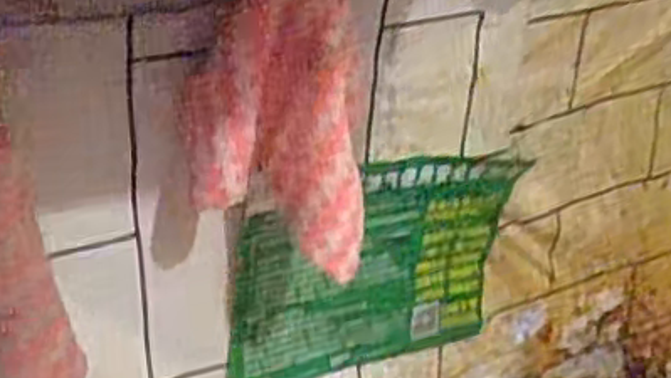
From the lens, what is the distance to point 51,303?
0.426 meters

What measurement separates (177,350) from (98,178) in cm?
11.9

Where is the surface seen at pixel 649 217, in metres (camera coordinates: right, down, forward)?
(0.240, 0.023, 0.756)

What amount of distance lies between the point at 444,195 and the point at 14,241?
294mm

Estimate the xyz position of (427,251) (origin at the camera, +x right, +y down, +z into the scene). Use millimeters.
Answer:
(60, 41, 631)

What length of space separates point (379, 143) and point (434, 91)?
4.6 cm

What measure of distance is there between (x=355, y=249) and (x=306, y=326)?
13.1 centimetres

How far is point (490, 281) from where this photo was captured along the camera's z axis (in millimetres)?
680

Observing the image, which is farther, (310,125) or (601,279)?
(601,279)

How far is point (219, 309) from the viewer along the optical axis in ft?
1.815

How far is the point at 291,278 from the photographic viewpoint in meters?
0.574

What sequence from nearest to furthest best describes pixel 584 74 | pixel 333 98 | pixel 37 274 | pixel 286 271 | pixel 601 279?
1. pixel 37 274
2. pixel 333 98
3. pixel 286 271
4. pixel 584 74
5. pixel 601 279

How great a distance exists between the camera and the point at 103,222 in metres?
0.492

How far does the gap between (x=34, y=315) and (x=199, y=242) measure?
125 mm

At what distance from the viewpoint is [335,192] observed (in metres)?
0.472

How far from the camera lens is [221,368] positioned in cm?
56.7

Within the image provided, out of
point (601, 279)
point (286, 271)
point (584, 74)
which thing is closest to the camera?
point (286, 271)

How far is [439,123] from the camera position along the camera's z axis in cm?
59.3

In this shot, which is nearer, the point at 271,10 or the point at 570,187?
the point at 271,10

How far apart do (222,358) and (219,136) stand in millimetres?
166

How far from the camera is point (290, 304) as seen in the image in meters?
0.582

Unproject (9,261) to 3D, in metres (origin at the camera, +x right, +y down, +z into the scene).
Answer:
(-0.145, 0.032, 0.413)

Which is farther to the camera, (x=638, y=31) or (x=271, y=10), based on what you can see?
(x=638, y=31)
